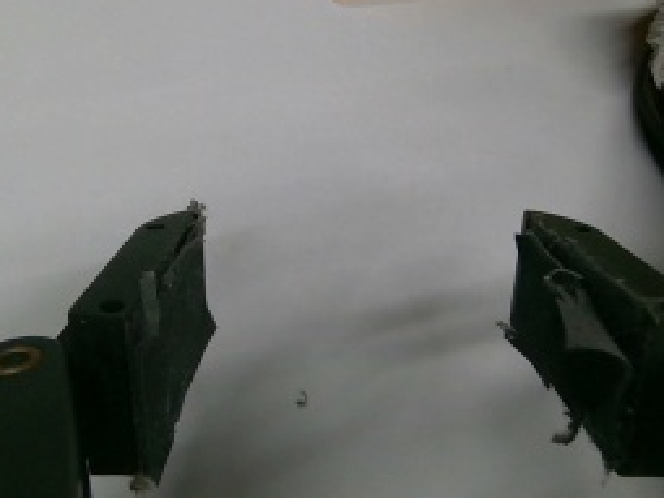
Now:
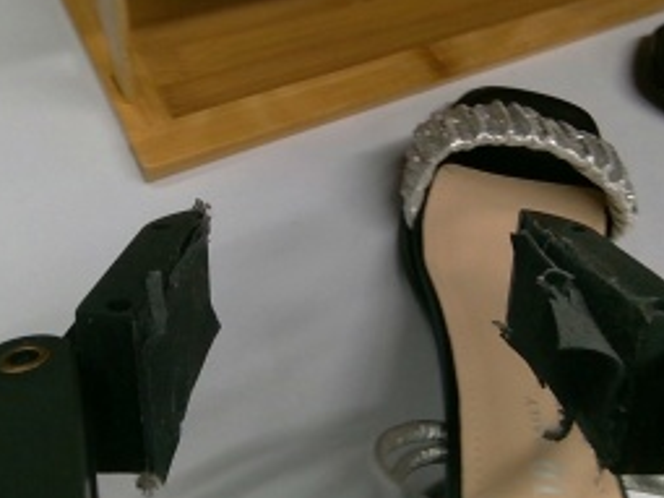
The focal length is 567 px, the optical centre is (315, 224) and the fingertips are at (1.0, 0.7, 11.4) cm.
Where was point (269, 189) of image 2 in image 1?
[478, 31]
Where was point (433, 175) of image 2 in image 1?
out of view
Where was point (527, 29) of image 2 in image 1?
out of view
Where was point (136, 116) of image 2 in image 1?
out of view
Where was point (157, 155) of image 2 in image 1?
out of view
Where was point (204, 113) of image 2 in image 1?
out of view
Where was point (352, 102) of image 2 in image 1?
out of view
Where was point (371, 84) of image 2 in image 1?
out of view
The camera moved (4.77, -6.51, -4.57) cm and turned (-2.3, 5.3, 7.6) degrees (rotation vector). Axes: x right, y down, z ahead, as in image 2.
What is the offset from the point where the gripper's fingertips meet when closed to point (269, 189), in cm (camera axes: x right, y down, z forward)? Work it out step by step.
Same point in image 1: (478, 31)
Lens distortion: small
With the camera's turn undone = (478, 31) rotated by (2.3, -5.3, -7.6) degrees = (397, -7)
Shift in y = -7 - 189 = -196 px
Pixels from centre = -7 - 224 = -231 px
Depth = (focal length * move down - pixels from centre * move ahead) / shift = (567 * (-6.51) - (-231) * (-4.57)) / (-196) = (-3691.17 - 1055.67) / (-196) = -4746.84 / (-196) = 24.2 cm
Right of the camera = (x - centre x) * depth / focal length = (269 - 315) * 24.2 / 567 = -2.0 cm
Down from the camera = (y - centre y) * depth / focal length = (189 - 224) * 24.2 / 567 = -1.5 cm
Offset = (right, down, depth) - fingertips = (-2.0, -1.5, 24.2) - (1.0, 0.7, 11.4) = (-3.0, -2.2, 12.8) cm
If I closed now, would that point be between the fingertips? no
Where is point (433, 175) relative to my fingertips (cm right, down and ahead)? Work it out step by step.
Same point in image 1: out of view, so can't triangulate
Depth ≈ 23.7 cm
Right of the camera = (x - centre x) * depth / focal length = (433 - 315) * 23.7 / 567 = 4.9 cm
Down from the camera = (y - centre y) * depth / focal length = (175 - 224) * 23.7 / 567 = -2.0 cm
Offset = (right, down, depth) - fingertips = (4.9, -2.0, 23.7) - (1.0, 0.7, 11.4) = (3.9, -2.7, 12.3) cm
If I closed now, would that point be between the fingertips? no
